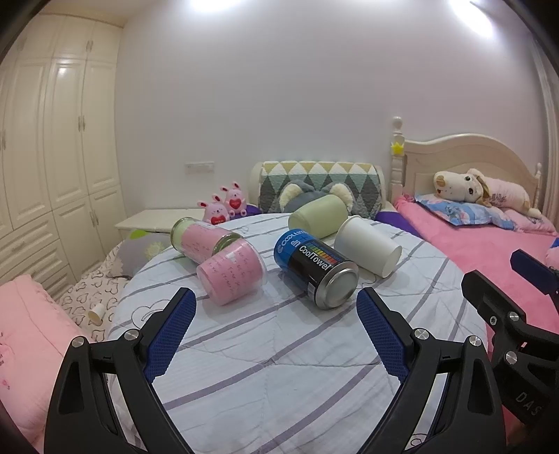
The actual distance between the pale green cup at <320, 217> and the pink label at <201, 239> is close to 0.21 metres.
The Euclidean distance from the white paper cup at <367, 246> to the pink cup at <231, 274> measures 0.18 metres.
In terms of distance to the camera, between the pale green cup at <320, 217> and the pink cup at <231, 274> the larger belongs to the pale green cup.
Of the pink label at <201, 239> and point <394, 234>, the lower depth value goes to the pink label at <201, 239>.
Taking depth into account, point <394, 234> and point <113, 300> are 1.17 metres apart.
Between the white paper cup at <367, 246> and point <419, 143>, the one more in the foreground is the white paper cup at <367, 246>.
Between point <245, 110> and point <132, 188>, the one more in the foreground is point <245, 110>.
